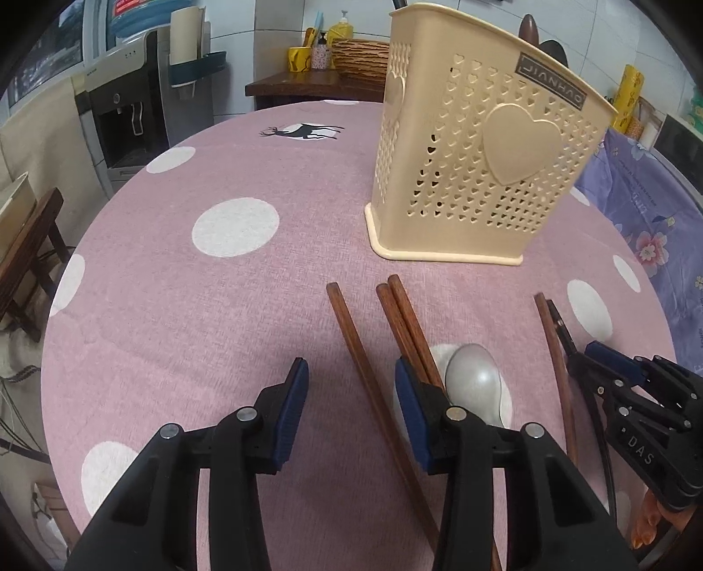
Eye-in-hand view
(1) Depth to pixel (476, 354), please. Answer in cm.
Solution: 12.6 cm.
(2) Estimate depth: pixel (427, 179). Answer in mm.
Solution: 130 mm.
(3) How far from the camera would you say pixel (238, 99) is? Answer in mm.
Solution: 637 mm.
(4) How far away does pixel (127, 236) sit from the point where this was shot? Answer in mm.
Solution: 170 mm.
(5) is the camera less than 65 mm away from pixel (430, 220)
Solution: No.
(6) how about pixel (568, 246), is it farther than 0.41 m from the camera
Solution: No.
